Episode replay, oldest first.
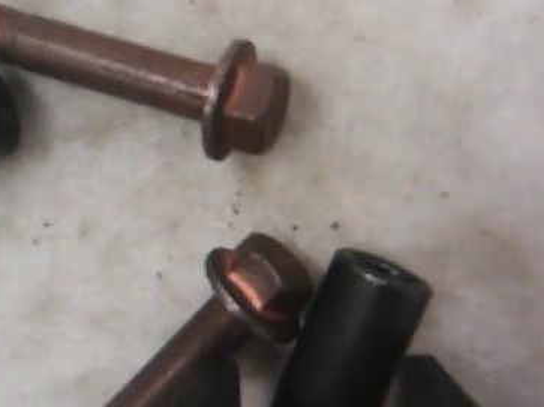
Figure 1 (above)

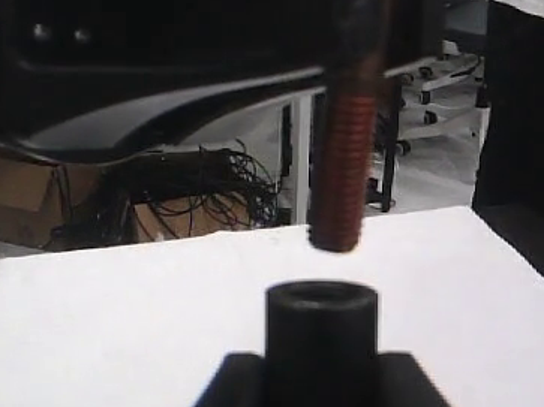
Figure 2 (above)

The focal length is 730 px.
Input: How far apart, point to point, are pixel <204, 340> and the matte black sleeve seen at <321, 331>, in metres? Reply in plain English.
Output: About 0.531 m, straight-line.
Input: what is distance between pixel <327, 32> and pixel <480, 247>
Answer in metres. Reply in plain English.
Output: They're about 0.688 m apart.
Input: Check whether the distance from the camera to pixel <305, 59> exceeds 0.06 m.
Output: Yes
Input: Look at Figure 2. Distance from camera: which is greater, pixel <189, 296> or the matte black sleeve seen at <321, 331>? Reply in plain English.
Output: Pixel <189, 296> is farther.
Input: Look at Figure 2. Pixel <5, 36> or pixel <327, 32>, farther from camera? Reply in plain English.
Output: pixel <5, 36>
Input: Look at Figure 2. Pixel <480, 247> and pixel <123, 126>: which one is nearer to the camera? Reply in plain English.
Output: Closer: pixel <123, 126>
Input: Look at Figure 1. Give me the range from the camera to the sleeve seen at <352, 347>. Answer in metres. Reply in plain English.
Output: The depth is 0.116 m.
